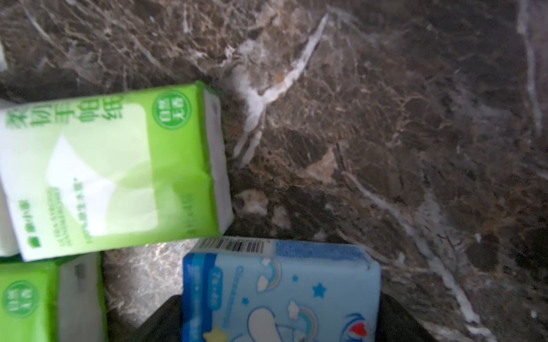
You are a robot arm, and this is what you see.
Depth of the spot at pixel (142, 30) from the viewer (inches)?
Depth: 3.9 in.
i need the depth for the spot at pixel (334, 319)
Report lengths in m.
Approximately 0.078 m.
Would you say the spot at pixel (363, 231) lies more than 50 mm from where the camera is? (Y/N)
Y
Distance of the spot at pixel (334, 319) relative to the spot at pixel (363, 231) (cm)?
Roughly 4.1 cm.
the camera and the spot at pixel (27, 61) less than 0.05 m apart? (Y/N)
N
